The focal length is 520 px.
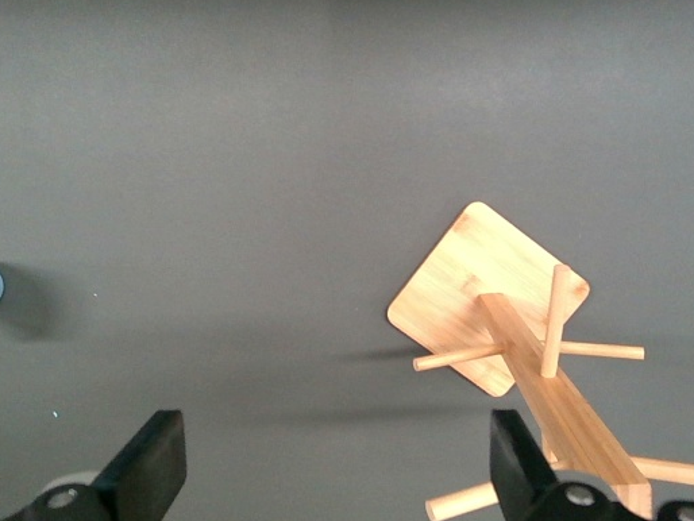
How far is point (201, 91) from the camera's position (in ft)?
1.786

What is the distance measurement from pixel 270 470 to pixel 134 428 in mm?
166

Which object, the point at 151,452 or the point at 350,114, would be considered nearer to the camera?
the point at 151,452

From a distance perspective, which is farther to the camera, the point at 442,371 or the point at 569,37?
the point at 442,371

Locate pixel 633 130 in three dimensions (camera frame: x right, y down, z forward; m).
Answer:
(0.293, -0.133, 0.518)

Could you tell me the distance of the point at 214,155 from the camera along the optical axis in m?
0.555

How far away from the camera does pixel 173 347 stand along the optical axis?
59.8 cm

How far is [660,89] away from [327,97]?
33.8 centimetres

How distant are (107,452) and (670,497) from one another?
651 millimetres

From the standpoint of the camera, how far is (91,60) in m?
0.547

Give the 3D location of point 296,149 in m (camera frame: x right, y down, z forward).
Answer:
(-0.053, -0.117, 0.547)

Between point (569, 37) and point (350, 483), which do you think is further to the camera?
point (350, 483)

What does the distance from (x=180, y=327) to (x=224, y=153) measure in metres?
0.201

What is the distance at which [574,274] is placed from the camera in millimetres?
542

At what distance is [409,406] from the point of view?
589 millimetres

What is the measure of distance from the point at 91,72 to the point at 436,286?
430 millimetres

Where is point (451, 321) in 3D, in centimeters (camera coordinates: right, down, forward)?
(11.2, 6.5, 55.7)

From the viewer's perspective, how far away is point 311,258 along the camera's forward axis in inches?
22.34

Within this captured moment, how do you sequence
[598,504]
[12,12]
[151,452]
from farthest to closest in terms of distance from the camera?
[12,12] → [151,452] → [598,504]

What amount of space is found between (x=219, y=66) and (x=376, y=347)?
342 mm

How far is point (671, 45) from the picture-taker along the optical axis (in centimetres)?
50.1

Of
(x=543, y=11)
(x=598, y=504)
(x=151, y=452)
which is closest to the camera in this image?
(x=598, y=504)

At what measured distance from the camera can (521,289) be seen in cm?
54.6
